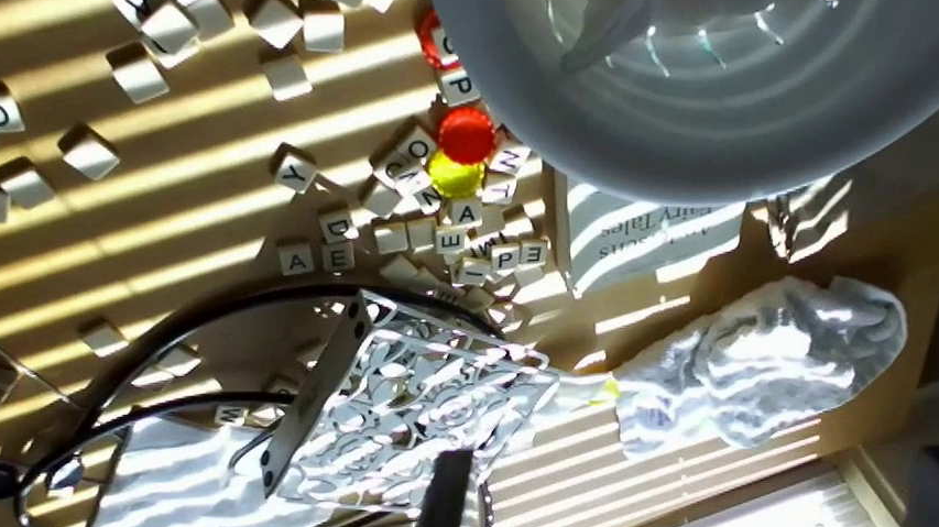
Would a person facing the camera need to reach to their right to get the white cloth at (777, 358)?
No
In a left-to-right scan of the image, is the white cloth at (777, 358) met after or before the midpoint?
After
